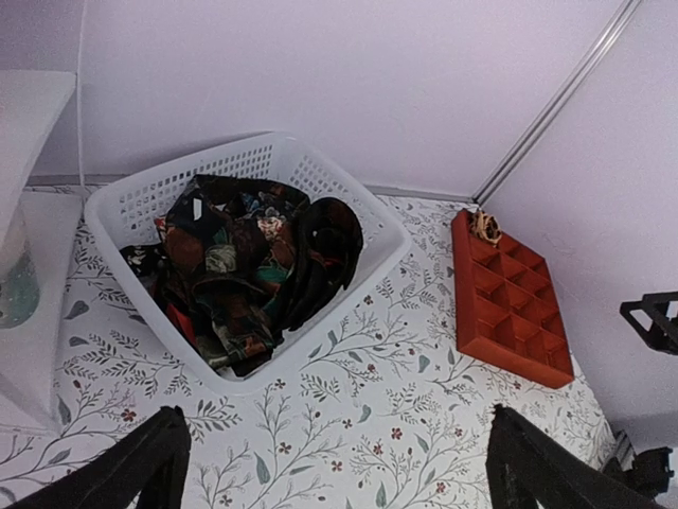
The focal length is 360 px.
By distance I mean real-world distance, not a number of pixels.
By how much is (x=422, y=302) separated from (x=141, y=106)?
0.522 meters

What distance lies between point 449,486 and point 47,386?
46.9 cm

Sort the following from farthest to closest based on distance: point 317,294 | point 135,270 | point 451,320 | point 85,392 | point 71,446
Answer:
point 451,320 → point 317,294 → point 135,270 → point 85,392 → point 71,446

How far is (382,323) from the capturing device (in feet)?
1.686

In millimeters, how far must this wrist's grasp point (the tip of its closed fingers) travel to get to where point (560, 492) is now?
62

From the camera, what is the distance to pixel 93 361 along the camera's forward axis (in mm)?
309

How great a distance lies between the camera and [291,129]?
56.7 cm

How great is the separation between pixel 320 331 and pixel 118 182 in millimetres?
265

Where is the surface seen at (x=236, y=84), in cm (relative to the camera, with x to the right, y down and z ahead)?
(-13.9, -23.2, 46.0)

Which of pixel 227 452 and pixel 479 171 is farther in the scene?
pixel 479 171

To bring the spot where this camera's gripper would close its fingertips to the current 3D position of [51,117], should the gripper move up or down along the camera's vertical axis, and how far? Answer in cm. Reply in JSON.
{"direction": "up", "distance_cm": 16.4}

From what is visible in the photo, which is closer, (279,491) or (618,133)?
(279,491)

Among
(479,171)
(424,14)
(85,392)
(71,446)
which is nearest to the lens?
(71,446)

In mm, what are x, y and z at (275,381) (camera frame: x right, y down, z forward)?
(-68, 151, 392)

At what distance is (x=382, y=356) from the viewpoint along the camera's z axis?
47.5 cm

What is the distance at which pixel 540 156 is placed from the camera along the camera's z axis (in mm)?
799

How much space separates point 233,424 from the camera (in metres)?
0.338

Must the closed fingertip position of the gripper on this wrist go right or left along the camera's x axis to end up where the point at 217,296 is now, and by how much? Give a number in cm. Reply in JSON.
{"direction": "left", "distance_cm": 11.8}

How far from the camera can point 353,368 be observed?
44.5 centimetres

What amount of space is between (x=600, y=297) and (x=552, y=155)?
365 mm

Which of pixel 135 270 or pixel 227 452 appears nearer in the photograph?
pixel 227 452

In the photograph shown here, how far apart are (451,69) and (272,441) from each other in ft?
2.079

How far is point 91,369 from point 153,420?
0.314 meters

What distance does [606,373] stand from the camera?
65.0 cm

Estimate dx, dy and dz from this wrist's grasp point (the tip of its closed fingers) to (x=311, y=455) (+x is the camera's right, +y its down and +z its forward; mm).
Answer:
(-26, 172, 256)

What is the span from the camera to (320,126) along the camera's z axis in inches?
22.94

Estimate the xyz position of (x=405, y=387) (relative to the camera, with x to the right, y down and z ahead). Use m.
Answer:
(0.094, 0.186, 0.458)
